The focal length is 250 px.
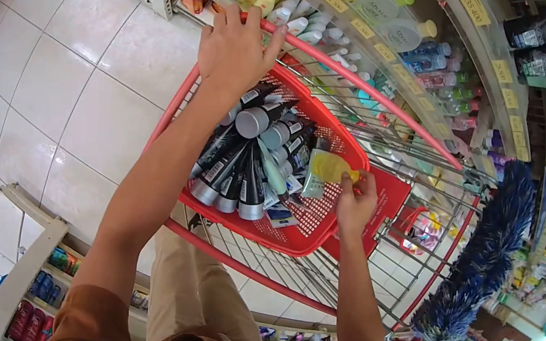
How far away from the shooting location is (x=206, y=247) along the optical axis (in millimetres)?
327

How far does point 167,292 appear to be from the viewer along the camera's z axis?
46.5cm

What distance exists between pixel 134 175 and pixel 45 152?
0.931 meters

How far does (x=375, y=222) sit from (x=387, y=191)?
3.04 inches

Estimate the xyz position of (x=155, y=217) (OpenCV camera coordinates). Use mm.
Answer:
(-138, 57, 265)

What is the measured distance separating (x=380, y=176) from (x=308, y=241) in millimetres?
234

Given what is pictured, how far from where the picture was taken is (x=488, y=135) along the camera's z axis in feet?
1.564

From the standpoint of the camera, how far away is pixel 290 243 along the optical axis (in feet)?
1.853

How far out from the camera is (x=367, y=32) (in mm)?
407

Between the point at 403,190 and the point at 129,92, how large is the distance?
3.212ft

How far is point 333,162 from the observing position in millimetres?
488

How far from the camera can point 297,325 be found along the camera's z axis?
1413 mm

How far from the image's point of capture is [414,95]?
1.652 feet

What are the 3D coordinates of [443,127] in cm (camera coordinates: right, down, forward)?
(44.8, -10.4, 52.9)

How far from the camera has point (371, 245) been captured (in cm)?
52.3

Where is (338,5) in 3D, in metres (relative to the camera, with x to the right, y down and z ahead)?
(0.127, -0.306, 0.378)
